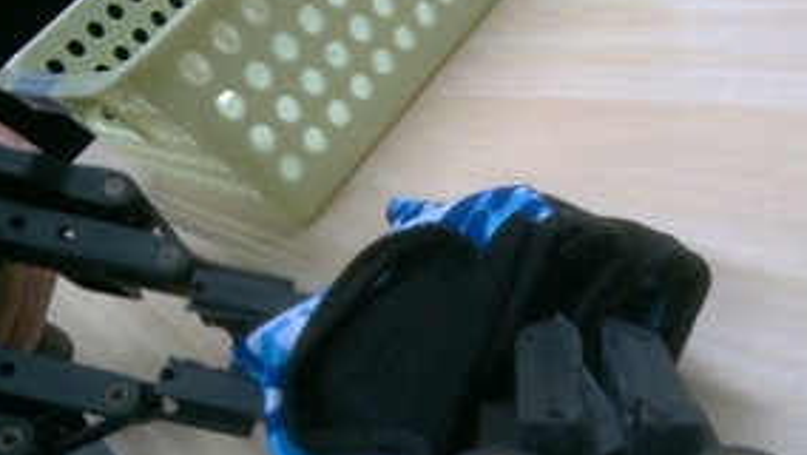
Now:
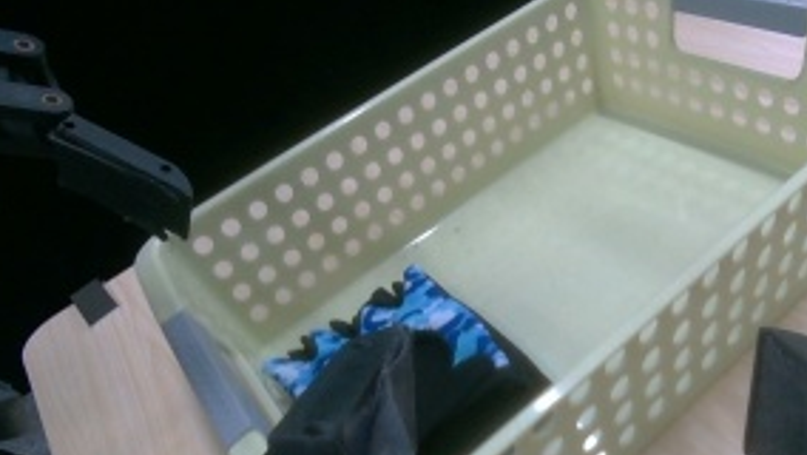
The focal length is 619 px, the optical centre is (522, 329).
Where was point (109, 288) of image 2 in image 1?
hidden
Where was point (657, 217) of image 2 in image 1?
out of view
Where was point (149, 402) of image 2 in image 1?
hidden
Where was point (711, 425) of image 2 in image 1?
[490, 30]
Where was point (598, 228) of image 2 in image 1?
out of view
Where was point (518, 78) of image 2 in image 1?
out of view
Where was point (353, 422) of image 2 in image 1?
on the gripper
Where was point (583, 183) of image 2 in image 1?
out of view
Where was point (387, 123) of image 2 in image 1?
out of view
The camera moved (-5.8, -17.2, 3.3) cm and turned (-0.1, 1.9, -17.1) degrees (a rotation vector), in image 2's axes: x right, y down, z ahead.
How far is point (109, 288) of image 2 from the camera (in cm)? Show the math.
Match in image 1: hidden, so can't triangulate
Depth by eye: about 41.3 cm
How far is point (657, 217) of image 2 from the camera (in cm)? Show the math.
Match in image 1: out of view, so can't triangulate
Depth by eye: about 32.3 cm
